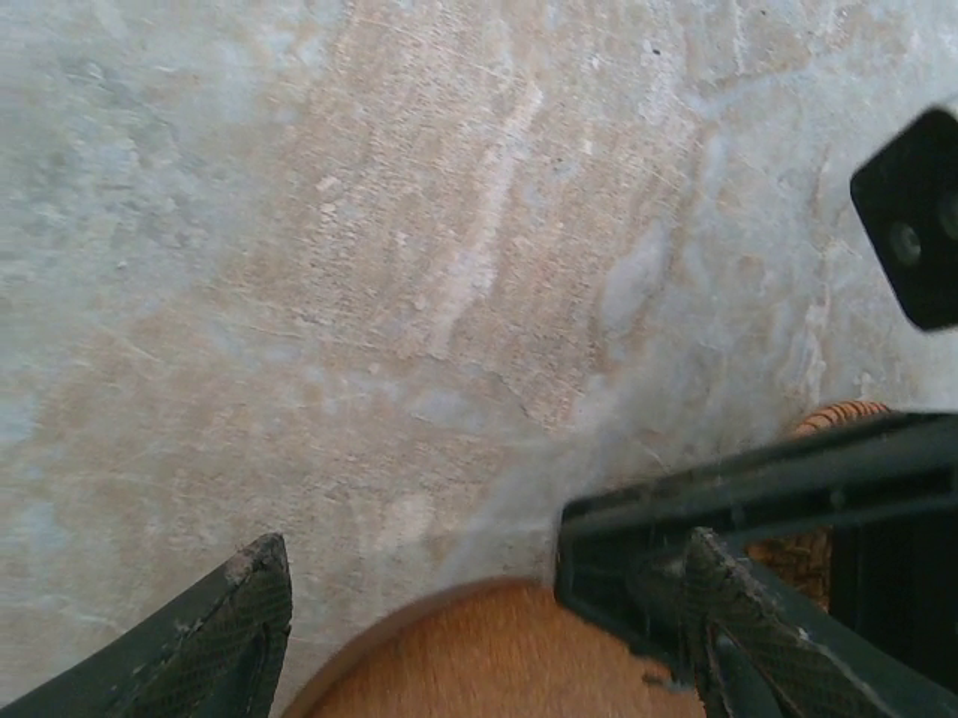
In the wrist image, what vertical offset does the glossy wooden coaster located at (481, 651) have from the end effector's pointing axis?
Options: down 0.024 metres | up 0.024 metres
down 0.024 metres
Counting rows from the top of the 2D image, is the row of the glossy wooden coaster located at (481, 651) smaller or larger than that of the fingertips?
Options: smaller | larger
larger
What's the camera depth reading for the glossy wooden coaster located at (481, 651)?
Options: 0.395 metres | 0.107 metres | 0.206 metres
0.107 metres
